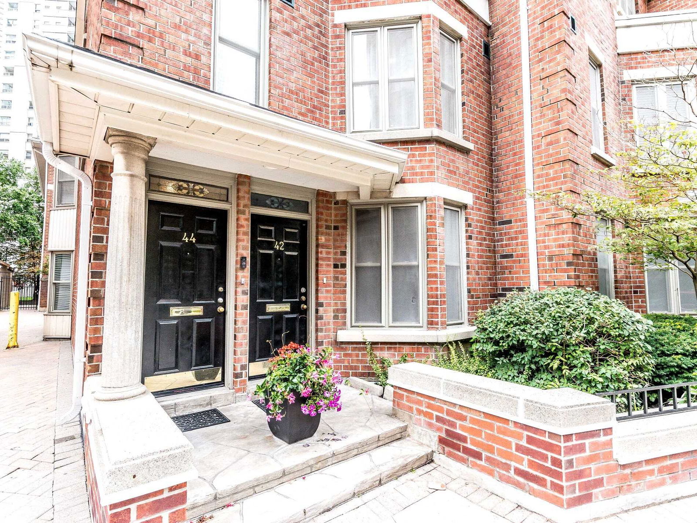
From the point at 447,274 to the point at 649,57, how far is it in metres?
6.54

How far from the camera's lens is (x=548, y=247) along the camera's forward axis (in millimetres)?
5449

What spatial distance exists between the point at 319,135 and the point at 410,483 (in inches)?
126

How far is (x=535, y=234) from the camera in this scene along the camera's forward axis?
561 cm

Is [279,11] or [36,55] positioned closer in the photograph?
[36,55]

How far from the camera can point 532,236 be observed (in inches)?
221

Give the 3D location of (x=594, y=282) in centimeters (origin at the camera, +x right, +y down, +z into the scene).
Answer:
(374, 31, 554)

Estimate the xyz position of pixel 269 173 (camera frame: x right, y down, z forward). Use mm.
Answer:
(-945, -1055, 4363)

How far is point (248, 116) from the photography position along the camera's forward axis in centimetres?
307

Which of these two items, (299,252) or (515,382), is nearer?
(515,382)

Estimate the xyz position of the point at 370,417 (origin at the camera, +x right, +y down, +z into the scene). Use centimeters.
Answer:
(23, 161, 377)

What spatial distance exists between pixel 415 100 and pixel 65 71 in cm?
434

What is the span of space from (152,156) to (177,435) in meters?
2.76

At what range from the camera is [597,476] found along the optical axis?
2.59 m

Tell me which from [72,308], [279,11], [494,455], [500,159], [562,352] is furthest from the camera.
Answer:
[72,308]

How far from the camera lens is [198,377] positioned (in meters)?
4.20

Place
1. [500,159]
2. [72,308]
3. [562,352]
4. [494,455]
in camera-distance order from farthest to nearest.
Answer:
[72,308]
[500,159]
[562,352]
[494,455]

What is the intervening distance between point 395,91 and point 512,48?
2.25 metres

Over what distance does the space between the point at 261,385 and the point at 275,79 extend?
392 cm

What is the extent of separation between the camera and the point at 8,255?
2473cm

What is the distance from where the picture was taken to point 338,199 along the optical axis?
5.27 m

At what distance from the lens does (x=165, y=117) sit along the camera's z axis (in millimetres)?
2875

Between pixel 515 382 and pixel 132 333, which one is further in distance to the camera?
pixel 515 382
